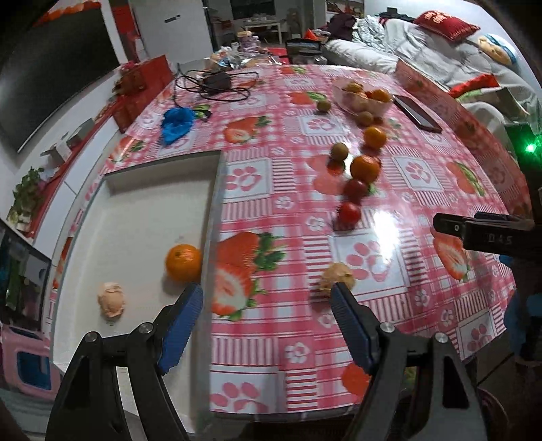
**Tell me the distance from the camera to the pale peeled fruit located at [111, 300].**
around 15.5 cm

**Tell me the distance from the camera to the surface at [193, 322].**
around 9.7 cm

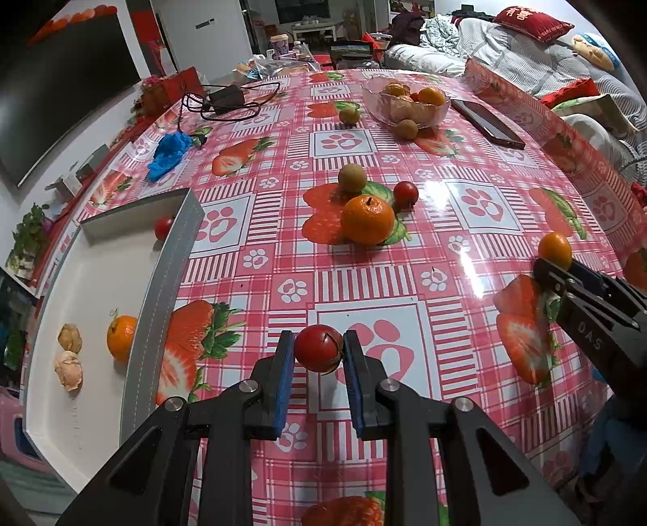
**Tell me the distance from the camera to the tabletop located at [364, 283].**
around 16.3 cm

**Tell me the distance from the camera to the white tray located at [162, 259].**
around 15.6 cm

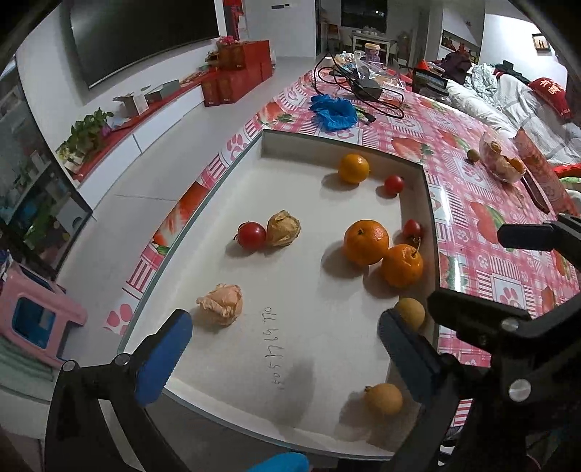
**Tell me the distance from the camera to the surface at [231, 95].**
around 172.3 cm

**Tell me the distance from the camera to the shallow white tray located at [326, 145].**
around 24.7 cm

